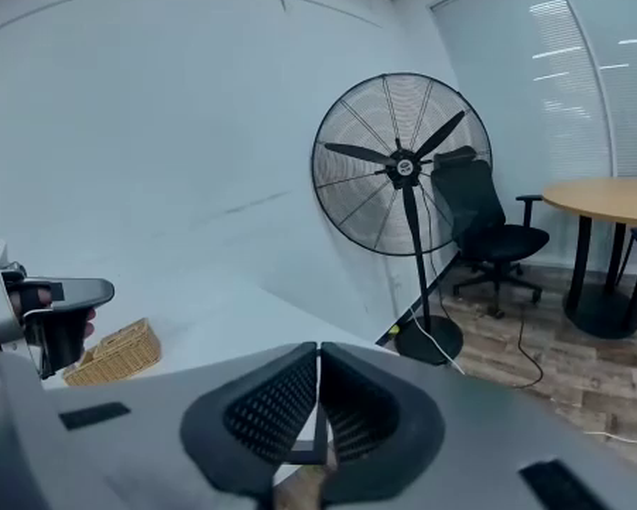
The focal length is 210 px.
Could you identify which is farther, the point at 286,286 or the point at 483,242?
the point at 483,242

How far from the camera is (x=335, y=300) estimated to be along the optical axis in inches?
39.55

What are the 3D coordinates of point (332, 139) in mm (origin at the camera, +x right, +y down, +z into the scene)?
(56, -468, 782)

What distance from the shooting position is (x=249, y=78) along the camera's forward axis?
0.643 meters

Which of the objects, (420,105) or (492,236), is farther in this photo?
(492,236)

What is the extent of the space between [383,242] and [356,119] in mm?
539

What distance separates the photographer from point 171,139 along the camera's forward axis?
0.547 m

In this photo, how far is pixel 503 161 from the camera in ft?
4.044

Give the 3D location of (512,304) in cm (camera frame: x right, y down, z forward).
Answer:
(128.0, 36.0, 111.4)

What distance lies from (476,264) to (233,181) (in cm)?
189.7

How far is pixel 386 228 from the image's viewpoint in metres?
0.912

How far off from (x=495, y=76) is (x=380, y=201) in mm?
1483

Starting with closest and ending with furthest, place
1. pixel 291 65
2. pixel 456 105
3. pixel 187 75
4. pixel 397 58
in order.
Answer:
pixel 187 75 < pixel 456 105 < pixel 291 65 < pixel 397 58

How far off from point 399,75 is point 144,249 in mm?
1076

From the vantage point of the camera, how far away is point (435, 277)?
1.597 meters

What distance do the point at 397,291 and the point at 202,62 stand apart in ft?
4.953

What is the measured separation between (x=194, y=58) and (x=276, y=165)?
0.521m

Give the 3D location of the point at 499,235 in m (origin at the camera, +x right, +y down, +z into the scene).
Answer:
(1.195, -0.106, 1.146)

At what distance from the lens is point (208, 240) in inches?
26.22

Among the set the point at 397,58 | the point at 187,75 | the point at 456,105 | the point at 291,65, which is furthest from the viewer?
the point at 397,58

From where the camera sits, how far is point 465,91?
118.5cm

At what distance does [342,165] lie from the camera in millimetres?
828

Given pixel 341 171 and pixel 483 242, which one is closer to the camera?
pixel 341 171
